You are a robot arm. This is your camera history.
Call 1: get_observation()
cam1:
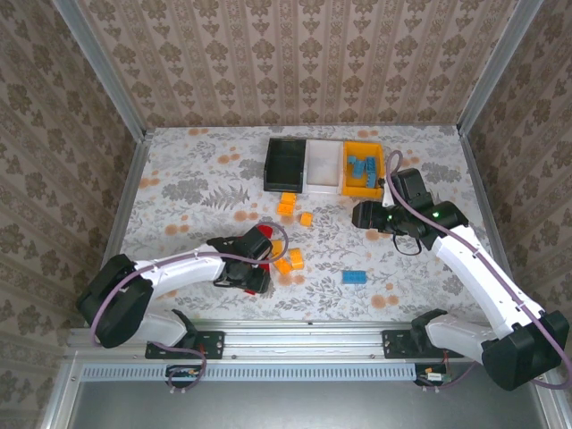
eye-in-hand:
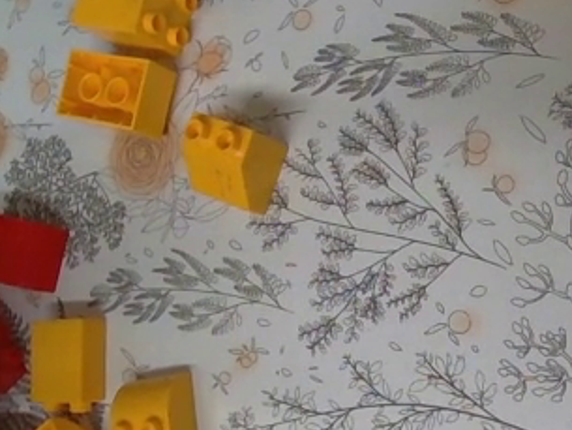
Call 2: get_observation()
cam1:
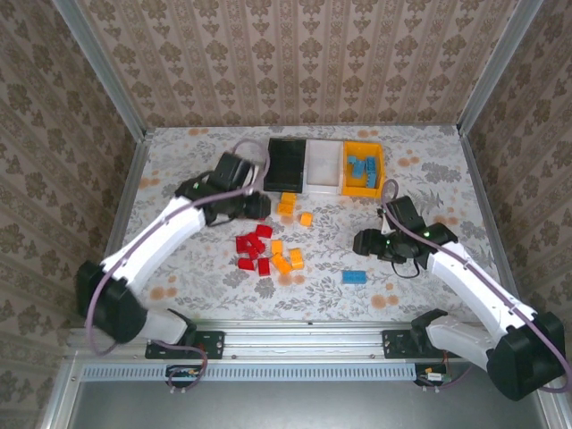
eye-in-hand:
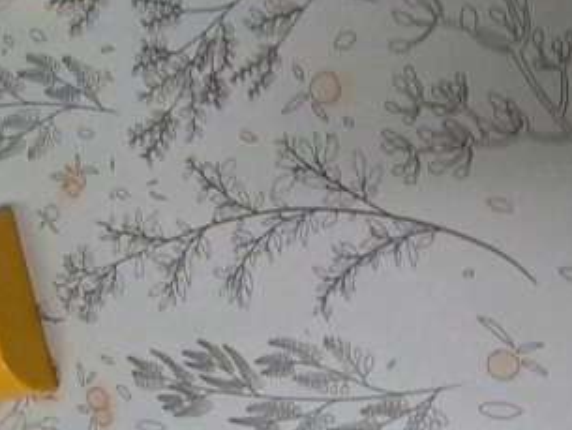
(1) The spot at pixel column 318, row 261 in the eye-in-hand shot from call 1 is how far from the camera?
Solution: It's about 306 millimeters away.
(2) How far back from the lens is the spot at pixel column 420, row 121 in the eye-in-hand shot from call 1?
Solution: The spot at pixel column 420, row 121 in the eye-in-hand shot from call 1 sits about 293 millimeters away.
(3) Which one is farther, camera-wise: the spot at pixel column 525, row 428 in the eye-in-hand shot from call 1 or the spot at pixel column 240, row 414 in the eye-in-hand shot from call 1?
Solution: The more distant is the spot at pixel column 240, row 414 in the eye-in-hand shot from call 1.
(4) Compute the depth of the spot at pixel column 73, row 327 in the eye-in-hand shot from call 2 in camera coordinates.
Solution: Close to 257 millimeters.
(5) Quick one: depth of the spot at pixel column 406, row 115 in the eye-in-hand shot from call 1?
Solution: It's about 296 millimeters away.
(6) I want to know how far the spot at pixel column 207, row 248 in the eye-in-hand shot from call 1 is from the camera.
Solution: About 335 millimeters.
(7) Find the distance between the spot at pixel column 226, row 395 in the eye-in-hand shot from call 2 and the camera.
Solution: About 228 millimeters.
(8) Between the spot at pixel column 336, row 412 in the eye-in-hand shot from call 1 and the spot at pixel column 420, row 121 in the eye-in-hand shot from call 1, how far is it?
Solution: ~122 millimeters
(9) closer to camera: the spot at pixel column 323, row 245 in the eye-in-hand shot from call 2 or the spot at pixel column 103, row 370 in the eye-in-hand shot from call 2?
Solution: Pretty sure it's the spot at pixel column 323, row 245 in the eye-in-hand shot from call 2.
